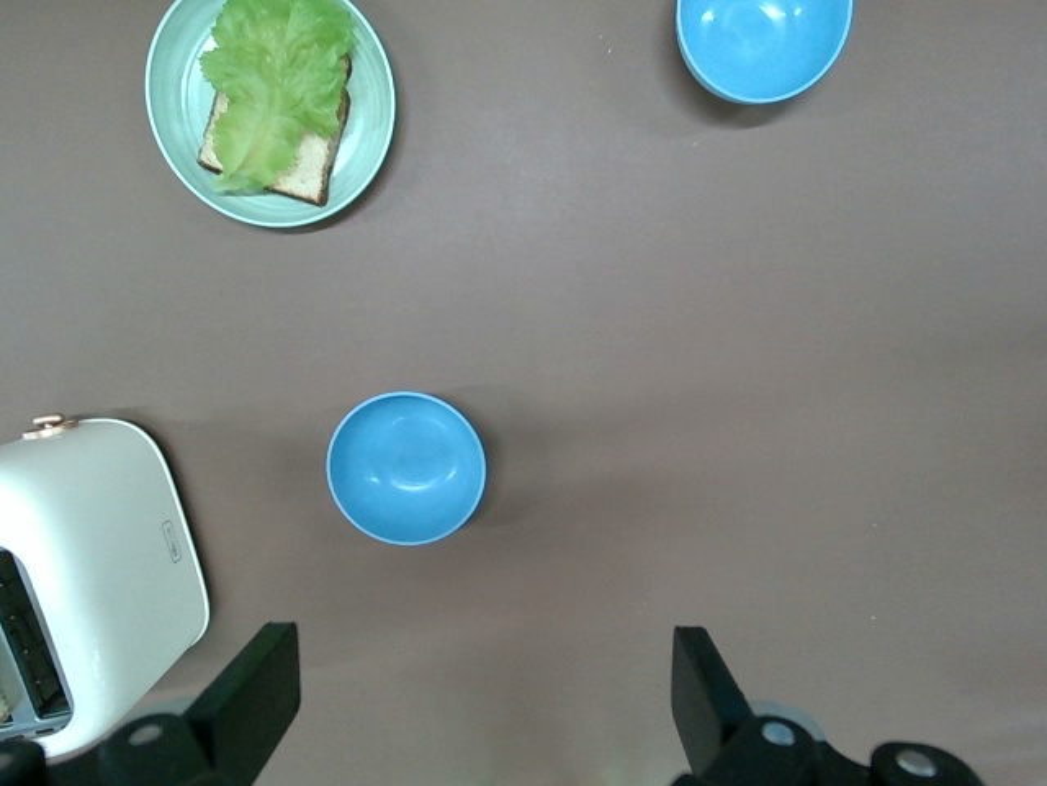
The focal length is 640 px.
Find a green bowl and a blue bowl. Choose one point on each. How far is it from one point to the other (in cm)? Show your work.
Green bowl: pixel (180, 97), depth: about 52.7 cm
Blue bowl: pixel (404, 454), depth: about 58.1 cm
Difference across the image: about 35.2 cm
Depth difference = 58.1 - 52.7 = 5.4 cm
Straight-line distance = sqrt(difference across the image^2 + depth difference^2) = sqrt(35.2^2 + 5.4^2) = 35.6 cm
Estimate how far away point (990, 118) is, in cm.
54.7
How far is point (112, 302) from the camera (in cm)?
56.5
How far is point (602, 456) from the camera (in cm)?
59.7
